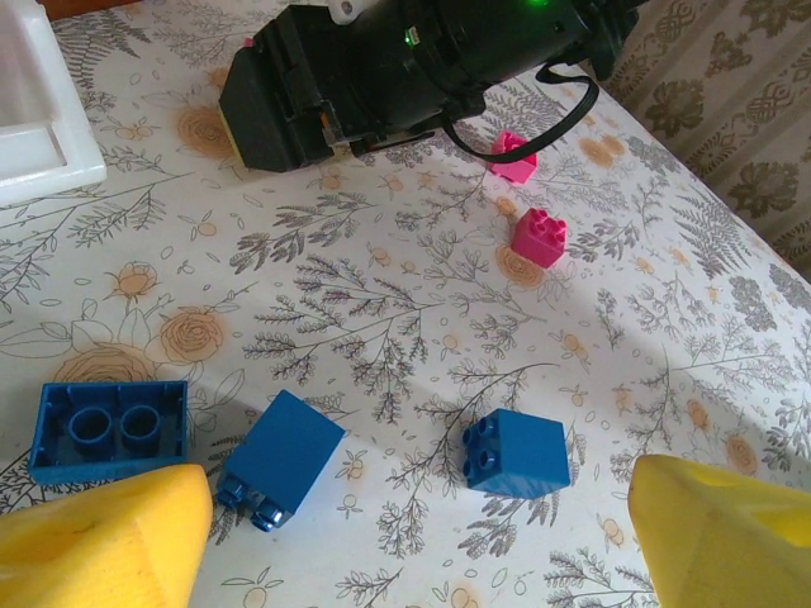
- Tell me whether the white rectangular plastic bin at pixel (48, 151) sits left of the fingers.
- yes
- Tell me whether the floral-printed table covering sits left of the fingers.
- yes
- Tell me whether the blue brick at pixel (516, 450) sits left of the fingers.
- no
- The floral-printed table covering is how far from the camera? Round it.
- About 11 in.
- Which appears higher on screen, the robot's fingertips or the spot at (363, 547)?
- The robot's fingertips are higher in the shot.
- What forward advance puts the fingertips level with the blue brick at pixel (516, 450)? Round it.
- Estimated 4 in.
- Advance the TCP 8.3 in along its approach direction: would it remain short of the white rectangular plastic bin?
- no
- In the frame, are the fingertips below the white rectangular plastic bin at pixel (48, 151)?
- Yes.
